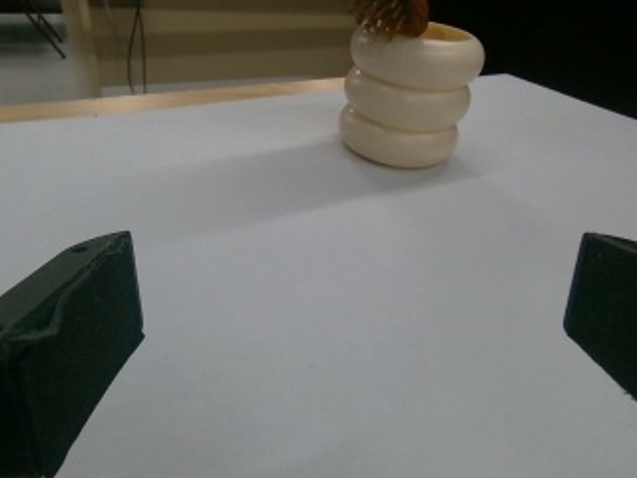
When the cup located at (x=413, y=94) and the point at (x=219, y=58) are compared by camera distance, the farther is the point at (x=219, y=58).
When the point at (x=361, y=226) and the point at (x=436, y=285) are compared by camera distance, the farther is the point at (x=361, y=226).
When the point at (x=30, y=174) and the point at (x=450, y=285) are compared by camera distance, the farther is the point at (x=30, y=174).
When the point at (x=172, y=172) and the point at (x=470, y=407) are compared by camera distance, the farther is the point at (x=172, y=172).
